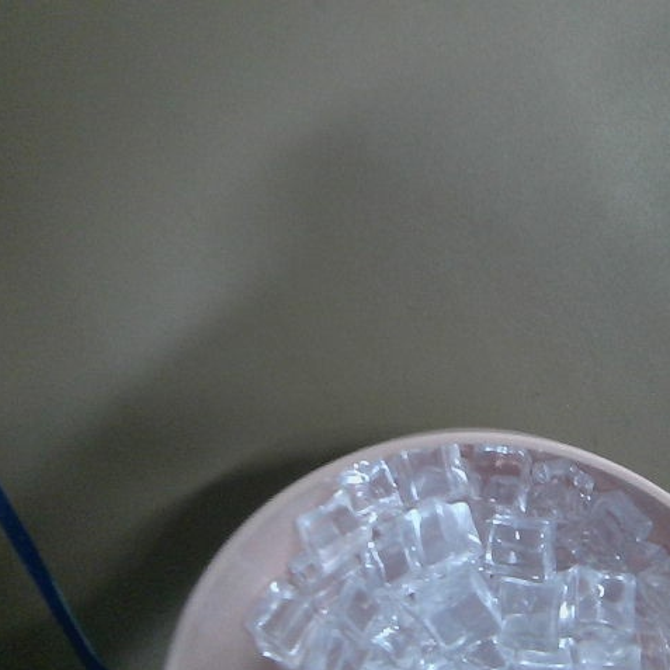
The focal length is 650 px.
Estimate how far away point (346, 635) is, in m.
0.25
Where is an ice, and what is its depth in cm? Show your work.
Location: (521, 541)
Edges: (486, 544), (554, 551)
Size in the image = sqrt((554 - 486)^2 + (551 - 544)^2) = 68 px
True size ≈ 2.6 cm
Depth = focal length * true size / size in the image = 650 * 2.6 / 68 = 24.9 cm
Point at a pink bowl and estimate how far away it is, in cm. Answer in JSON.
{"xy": [212, 642], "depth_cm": 23.1}
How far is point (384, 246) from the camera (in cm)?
28.7
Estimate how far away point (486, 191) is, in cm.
28.2
